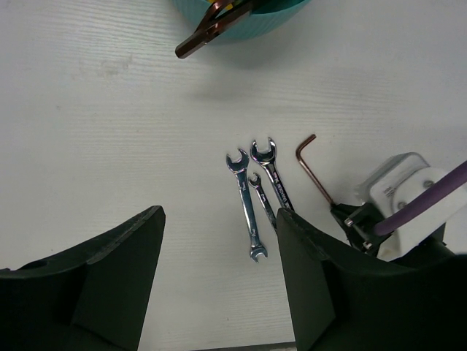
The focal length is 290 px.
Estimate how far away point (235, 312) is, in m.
0.348
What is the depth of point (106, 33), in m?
0.265
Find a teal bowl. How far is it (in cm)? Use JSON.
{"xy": [273, 14], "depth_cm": 19.4}
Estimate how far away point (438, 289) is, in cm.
4.0
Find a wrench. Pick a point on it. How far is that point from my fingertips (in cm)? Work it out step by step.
Where the fingertips would meet: pixel (219, 212), depth ≈ 14.9 cm
Wrench: pixel (237, 167), depth ≈ 30.9 cm
Forward = object depth - fingertip depth = 30.9 - 14.9 = 16.0 cm
Right of the fingertips ≈ 1.3 cm
Down from the fingertips ≈ -3.0 cm
Straight-line distance = √(forward² + right² + down²) = √(16.0² + 1.3² + (-3.0)²) = 16.3 cm
